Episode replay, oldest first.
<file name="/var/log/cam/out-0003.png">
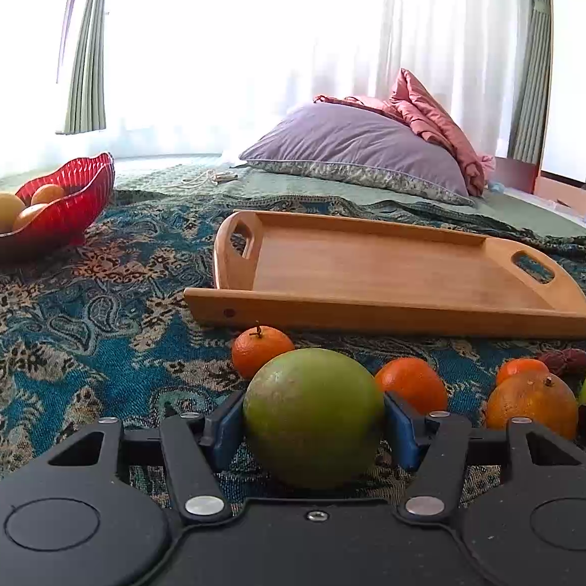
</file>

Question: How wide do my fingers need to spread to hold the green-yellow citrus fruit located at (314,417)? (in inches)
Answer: 1.9 inches.

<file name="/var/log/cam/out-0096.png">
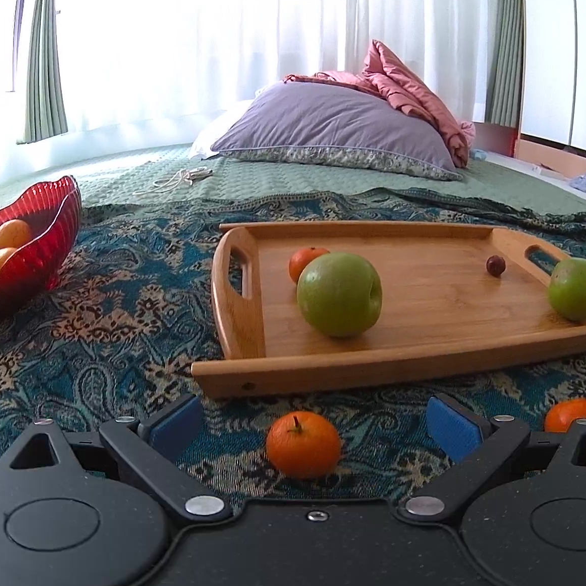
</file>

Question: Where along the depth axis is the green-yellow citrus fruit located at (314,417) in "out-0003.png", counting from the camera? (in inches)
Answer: 4.6 inches.

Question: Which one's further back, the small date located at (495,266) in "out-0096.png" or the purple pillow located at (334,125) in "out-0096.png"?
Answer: The purple pillow.

